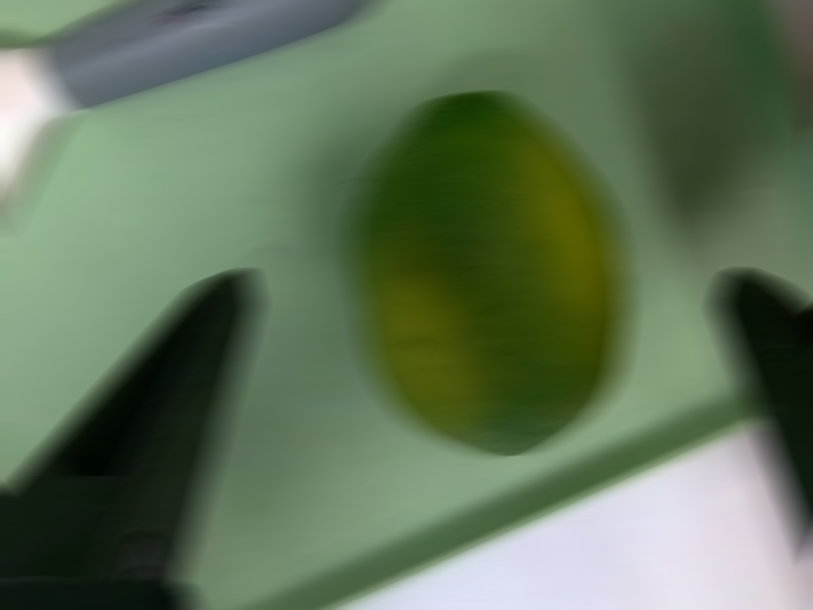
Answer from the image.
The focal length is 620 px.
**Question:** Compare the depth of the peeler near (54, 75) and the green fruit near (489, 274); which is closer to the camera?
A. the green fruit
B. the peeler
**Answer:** A

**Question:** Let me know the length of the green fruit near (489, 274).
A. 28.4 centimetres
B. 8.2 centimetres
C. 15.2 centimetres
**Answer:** B

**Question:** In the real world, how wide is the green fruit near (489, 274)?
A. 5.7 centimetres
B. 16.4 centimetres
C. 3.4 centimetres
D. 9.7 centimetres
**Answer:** A

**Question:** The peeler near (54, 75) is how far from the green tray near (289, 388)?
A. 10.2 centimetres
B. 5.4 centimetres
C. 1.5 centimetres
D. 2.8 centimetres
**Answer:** A

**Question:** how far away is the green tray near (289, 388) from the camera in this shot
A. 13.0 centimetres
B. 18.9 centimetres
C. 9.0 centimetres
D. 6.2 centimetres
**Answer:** B

